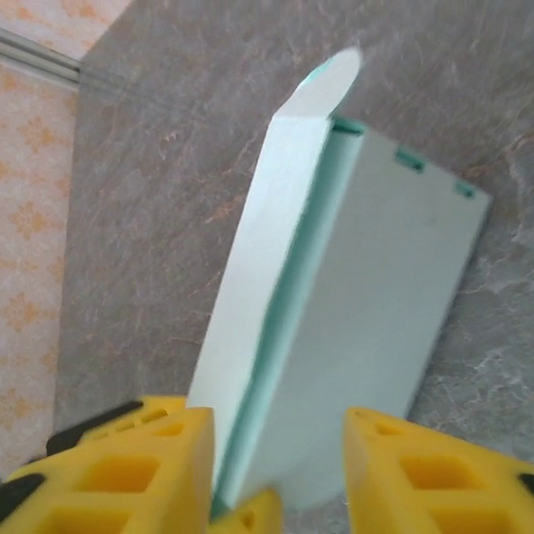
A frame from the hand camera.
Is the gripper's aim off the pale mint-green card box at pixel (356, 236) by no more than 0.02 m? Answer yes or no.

No.

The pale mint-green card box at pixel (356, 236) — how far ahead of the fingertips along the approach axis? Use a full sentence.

The remaining forward travel before the fingers are even with the pale mint-green card box at pixel (356, 236) is 6 cm.

